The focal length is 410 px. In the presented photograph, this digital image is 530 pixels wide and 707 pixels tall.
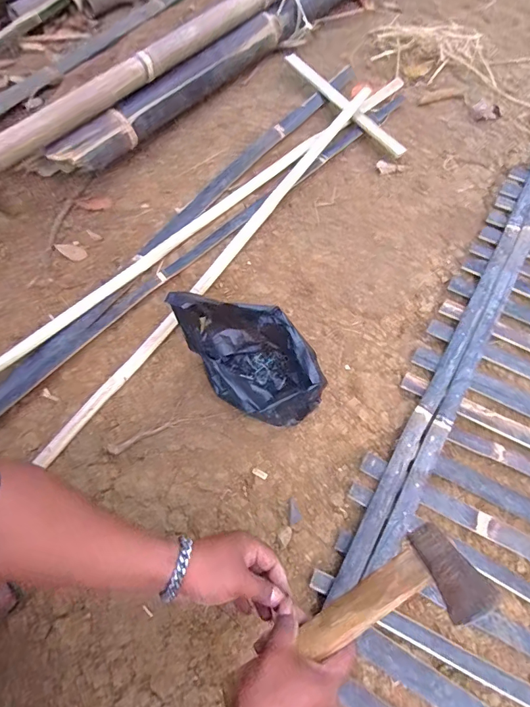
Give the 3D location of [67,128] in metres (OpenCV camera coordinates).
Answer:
(-0.363, -0.412, 0.744)

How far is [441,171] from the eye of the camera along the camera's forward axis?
902mm

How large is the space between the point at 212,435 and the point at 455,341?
0.428 metres

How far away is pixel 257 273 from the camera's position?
30.02 inches

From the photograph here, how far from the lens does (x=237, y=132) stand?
94.6 centimetres

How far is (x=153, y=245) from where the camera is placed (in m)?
0.770

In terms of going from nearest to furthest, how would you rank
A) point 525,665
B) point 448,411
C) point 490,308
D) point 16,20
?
point 525,665
point 448,411
point 490,308
point 16,20

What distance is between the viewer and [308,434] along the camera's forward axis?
64.8cm

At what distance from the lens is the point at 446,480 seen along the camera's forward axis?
2.001ft

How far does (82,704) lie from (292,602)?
0.307m

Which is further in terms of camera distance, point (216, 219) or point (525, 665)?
point (216, 219)

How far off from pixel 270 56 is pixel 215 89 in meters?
0.184

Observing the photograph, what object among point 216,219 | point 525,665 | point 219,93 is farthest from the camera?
point 219,93

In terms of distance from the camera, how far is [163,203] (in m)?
0.834

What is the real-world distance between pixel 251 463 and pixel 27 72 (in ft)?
4.096

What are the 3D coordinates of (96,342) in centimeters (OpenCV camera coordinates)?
(-29.1, -1.8, 69.8)

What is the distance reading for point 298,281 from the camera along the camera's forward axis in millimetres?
769

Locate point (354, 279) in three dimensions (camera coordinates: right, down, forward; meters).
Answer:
(0.166, -0.140, 0.783)

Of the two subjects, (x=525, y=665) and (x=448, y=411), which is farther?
(x=448, y=411)

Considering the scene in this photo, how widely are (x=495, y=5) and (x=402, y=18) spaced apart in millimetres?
288

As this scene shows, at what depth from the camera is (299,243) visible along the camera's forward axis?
2.622 feet

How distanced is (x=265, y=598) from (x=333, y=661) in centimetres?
8.3
